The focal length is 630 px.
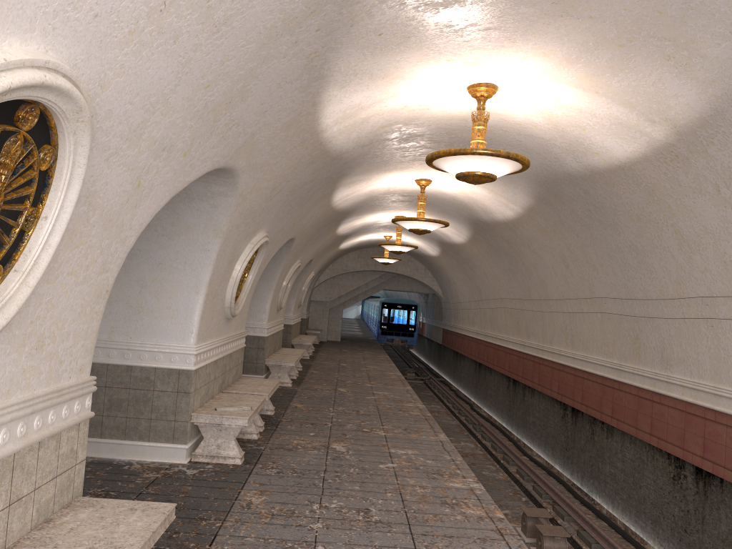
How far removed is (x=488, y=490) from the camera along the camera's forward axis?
10.6m

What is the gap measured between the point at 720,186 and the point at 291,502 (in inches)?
188

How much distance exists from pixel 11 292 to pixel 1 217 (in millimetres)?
356

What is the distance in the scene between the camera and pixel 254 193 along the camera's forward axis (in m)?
6.50

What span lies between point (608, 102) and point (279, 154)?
122 inches

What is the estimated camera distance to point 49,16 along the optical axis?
2205 millimetres

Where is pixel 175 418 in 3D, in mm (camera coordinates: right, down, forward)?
(-1996, 1509, 6642)

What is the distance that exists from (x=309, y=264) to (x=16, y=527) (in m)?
14.9

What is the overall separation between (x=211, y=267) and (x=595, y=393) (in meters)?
6.57

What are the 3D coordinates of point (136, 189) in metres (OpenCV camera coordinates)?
(-1.36, -0.50, 3.76)

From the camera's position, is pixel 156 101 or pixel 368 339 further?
pixel 368 339

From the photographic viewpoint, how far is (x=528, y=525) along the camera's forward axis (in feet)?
27.6

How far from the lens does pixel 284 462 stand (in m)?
6.98

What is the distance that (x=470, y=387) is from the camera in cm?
2015

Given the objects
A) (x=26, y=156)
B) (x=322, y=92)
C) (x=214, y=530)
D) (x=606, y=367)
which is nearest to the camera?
(x=26, y=156)

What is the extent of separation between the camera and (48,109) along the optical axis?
247 cm

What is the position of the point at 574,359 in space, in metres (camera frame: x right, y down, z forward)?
(3.62, 1.48, 11.01)

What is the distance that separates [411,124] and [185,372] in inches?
148

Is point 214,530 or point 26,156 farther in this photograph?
point 214,530

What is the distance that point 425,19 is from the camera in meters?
4.55

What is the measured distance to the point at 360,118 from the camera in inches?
259

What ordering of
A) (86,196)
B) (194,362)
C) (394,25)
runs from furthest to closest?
(194,362)
(394,25)
(86,196)
